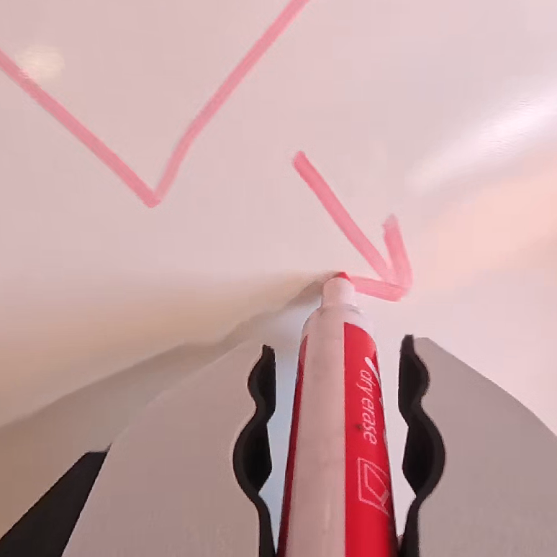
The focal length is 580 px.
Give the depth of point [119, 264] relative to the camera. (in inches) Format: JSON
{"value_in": 6.1}

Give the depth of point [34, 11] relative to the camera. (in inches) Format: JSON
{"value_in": 5.9}

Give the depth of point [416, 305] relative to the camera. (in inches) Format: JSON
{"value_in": 6.4}

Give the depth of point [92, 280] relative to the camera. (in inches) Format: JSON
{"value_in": 6.1}

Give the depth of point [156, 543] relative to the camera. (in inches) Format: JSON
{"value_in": 2.9}

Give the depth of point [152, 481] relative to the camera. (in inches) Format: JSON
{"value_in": 3.4}

